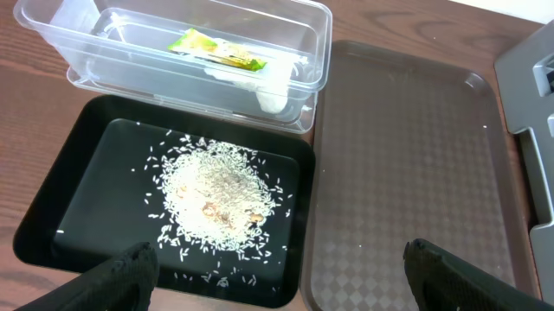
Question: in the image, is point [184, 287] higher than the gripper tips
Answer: no

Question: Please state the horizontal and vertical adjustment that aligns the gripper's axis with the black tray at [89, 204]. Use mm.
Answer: 210 to the left; 112 down

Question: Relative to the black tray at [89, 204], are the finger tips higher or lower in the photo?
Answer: lower

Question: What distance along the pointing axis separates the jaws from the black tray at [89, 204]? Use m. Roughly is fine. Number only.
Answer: 0.18

